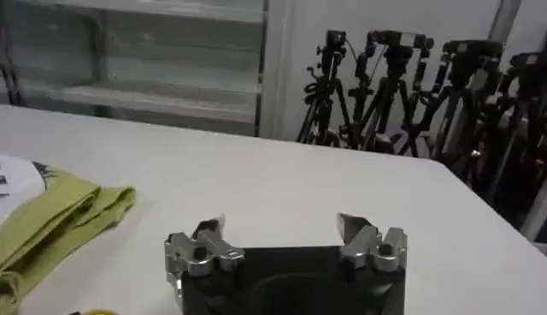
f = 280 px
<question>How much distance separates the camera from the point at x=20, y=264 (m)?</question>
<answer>Estimated at 0.263 m.</answer>
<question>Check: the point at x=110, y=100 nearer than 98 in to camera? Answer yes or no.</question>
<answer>Yes</answer>
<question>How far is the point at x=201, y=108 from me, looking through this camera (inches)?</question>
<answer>The point at x=201, y=108 sits about 43.6 in away.</answer>
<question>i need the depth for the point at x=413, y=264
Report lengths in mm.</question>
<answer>Roughly 316 mm.</answer>
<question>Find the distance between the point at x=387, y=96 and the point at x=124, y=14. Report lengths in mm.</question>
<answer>I'd say 1302 mm.</answer>
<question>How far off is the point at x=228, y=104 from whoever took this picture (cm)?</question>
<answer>123.2 cm or so.</answer>
